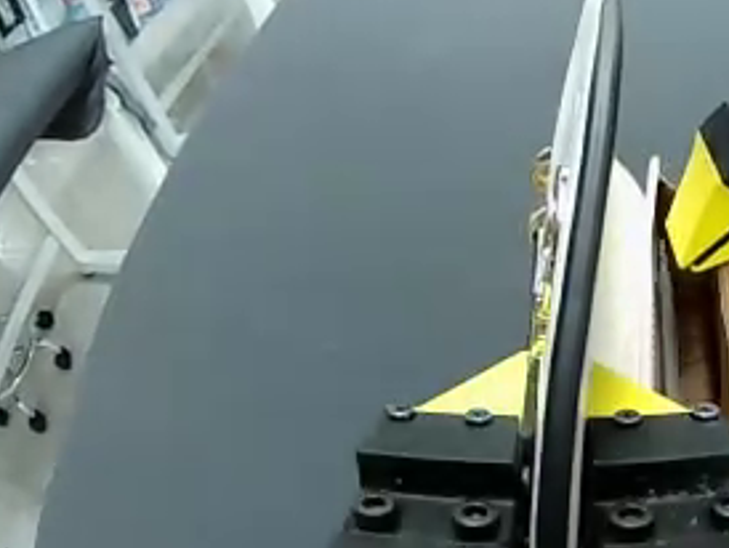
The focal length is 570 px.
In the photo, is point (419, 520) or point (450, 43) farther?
point (450, 43)

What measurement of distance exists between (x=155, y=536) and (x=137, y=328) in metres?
0.17

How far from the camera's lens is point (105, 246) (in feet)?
5.92

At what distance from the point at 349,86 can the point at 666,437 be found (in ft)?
1.63

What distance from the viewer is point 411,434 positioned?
0.293ft

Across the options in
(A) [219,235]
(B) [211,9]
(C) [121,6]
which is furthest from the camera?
(B) [211,9]

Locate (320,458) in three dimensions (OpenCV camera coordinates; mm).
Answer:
(-31, 106, 316)

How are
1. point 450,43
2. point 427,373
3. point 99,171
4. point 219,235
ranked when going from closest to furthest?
point 427,373 < point 219,235 < point 450,43 < point 99,171

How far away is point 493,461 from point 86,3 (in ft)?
5.98

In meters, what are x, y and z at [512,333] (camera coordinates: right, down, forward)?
(0.084, 0.036, 0.320)

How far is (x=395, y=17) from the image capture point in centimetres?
58.9

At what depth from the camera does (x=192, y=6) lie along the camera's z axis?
299.6cm

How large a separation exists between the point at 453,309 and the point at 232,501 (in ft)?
0.60

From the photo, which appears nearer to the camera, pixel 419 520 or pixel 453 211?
pixel 419 520

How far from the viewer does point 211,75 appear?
2316 mm

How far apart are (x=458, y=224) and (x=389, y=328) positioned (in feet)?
0.29

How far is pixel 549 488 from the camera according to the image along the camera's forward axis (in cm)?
8.2

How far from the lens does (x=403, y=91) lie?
1.616ft

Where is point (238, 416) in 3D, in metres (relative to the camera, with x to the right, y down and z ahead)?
(-0.085, 0.092, 0.350)

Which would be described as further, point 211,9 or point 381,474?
point 211,9

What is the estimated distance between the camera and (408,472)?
84 millimetres

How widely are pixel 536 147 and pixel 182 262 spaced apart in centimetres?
29.8

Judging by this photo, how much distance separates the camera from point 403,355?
1.107 ft
